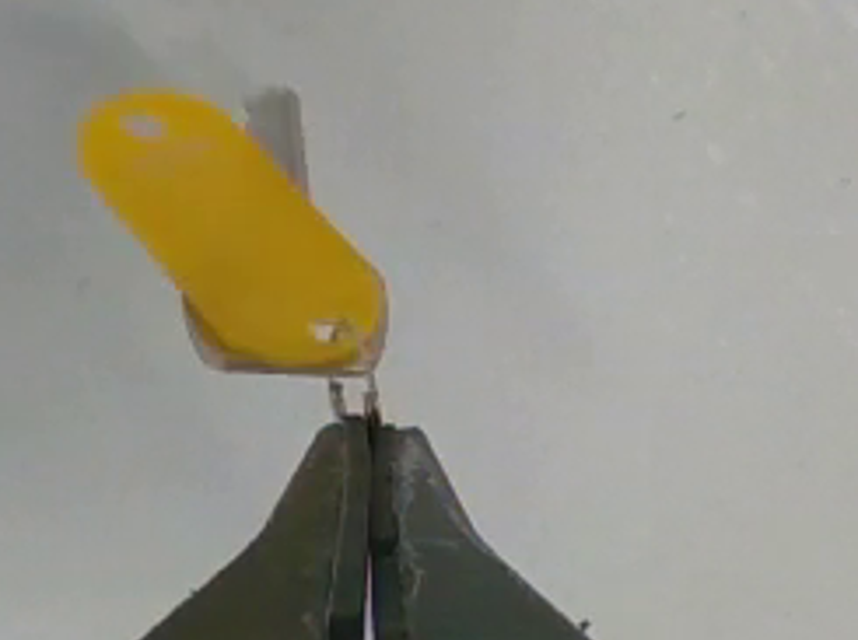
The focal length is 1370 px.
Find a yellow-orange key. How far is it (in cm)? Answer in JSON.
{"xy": [274, 281], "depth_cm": 17.4}
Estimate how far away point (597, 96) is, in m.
0.208
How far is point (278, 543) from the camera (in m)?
0.109
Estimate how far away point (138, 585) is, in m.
0.242
